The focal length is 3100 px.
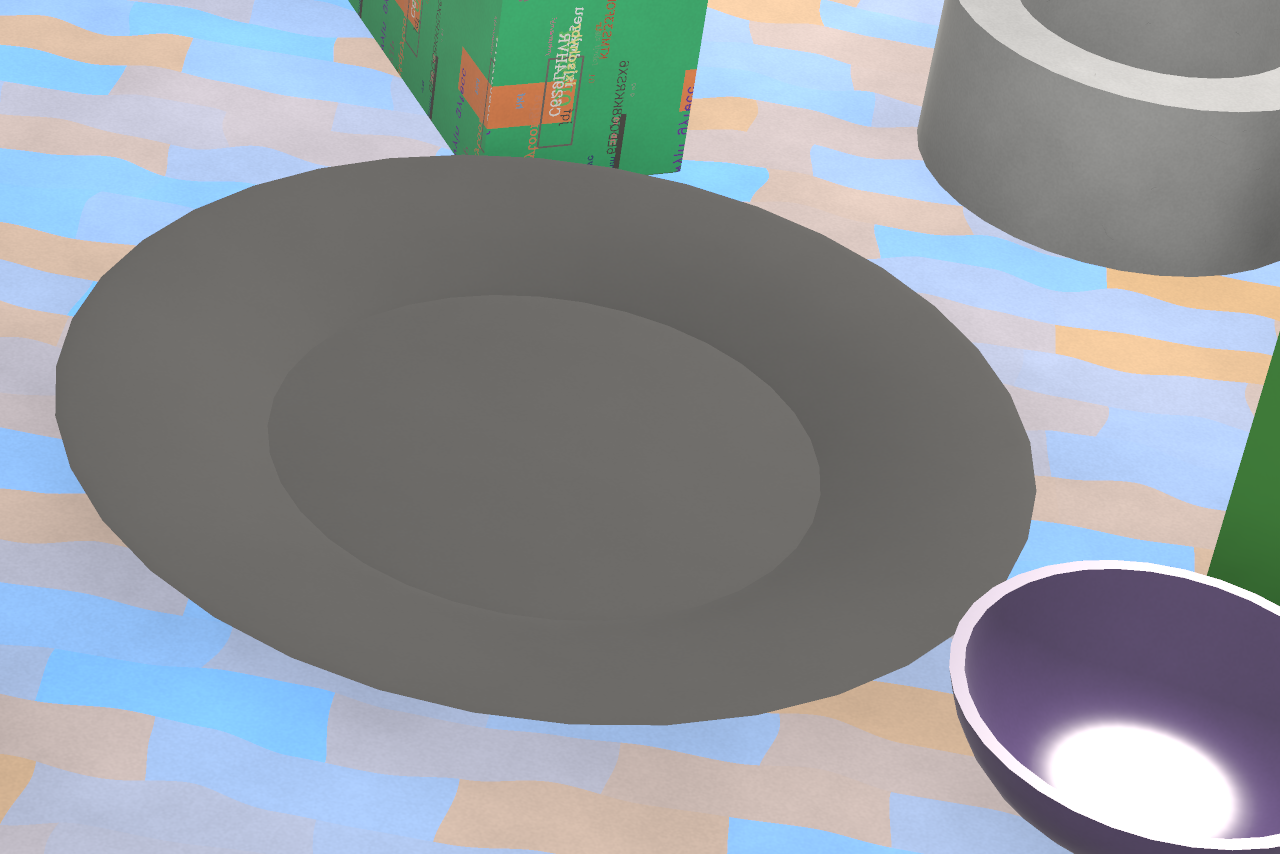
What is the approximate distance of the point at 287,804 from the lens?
58.2cm

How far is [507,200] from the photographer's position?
29.50 inches

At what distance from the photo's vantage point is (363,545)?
2.113 ft

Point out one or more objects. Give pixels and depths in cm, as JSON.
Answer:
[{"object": "plate", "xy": [544, 440], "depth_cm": 68.4}]

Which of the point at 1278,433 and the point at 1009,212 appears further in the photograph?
the point at 1009,212

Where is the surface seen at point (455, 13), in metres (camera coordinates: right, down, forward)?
(-0.046, -0.103, 0.774)

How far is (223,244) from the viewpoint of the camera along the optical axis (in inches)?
28.14

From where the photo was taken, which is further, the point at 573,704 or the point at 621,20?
the point at 621,20

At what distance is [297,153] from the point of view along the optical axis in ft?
2.56

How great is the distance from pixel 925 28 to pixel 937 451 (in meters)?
0.23

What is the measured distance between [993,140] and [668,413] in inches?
5.49

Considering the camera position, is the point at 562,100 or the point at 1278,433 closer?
the point at 1278,433

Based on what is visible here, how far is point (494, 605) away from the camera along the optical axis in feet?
2.08

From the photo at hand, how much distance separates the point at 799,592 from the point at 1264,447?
0.328ft

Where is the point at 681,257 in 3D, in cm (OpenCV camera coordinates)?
(1.0, -4.1, 74.2)

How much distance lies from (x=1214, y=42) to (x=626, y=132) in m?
0.17

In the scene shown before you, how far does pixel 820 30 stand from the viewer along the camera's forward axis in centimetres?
87.4

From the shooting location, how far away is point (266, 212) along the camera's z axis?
0.73 m
